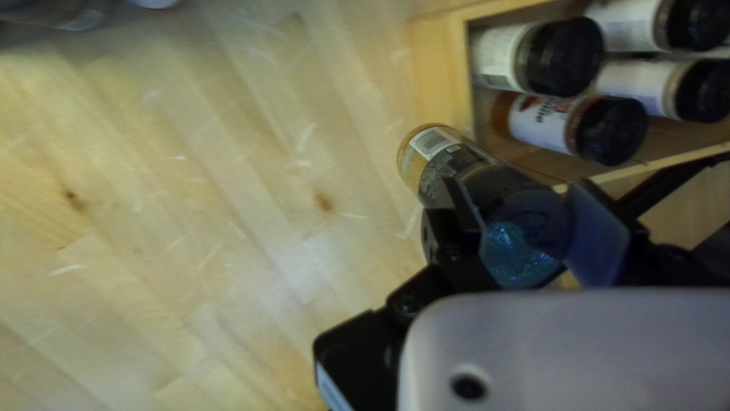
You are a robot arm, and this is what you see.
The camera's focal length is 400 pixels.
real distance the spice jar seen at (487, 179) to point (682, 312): 0.081 m.
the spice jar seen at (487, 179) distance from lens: 0.157 m.
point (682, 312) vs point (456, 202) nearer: Point (682, 312).
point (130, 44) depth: 0.250 m.
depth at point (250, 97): 0.284 m.
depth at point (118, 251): 0.287 m.
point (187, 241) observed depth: 0.301 m.
